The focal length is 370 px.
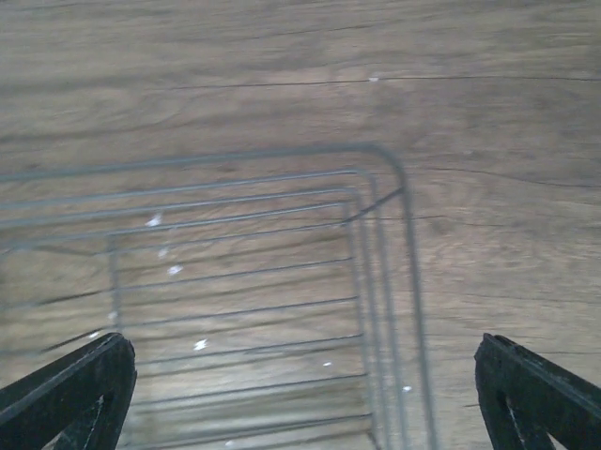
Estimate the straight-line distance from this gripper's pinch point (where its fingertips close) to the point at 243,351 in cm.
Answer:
22.8

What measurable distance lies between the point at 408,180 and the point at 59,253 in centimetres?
30.5

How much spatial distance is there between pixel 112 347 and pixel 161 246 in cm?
23.7

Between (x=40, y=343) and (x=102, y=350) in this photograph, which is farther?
(x=40, y=343)

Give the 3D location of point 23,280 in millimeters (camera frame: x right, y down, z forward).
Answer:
(-234, 47, 307)

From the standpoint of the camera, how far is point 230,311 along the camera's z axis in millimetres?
308

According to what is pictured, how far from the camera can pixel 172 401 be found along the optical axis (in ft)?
0.99

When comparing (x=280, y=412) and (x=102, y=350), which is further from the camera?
(x=280, y=412)

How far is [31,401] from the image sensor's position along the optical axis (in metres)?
0.06

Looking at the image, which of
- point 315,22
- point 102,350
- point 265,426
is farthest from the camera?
point 315,22

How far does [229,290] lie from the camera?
309mm

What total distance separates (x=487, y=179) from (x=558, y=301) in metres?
0.12

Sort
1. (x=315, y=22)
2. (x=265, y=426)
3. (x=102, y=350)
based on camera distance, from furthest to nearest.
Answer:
(x=315, y=22)
(x=265, y=426)
(x=102, y=350)

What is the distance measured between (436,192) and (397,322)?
0.383 feet

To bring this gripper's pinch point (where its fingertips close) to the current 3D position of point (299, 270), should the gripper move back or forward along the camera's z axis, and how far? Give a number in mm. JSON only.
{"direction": "forward", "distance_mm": 216}

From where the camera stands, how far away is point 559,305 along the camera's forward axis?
0.31 m

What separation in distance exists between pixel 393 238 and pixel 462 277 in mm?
68

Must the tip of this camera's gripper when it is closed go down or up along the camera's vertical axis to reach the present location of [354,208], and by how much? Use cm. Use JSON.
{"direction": "up", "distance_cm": 4.8}

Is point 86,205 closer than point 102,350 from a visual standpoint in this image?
No

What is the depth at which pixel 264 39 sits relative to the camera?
0.32 m

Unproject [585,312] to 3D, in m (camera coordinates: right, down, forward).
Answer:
(0.247, 0.076, 0.312)

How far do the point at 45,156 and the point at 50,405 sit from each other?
317mm

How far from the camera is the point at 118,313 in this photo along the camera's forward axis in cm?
30.7

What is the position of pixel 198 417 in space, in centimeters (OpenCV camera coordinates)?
(-8.3, 16.1, 30.3)

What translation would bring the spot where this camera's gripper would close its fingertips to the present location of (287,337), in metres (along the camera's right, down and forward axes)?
(-0.011, 0.060, 0.213)

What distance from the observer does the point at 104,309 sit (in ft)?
1.01

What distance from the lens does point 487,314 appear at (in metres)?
0.31
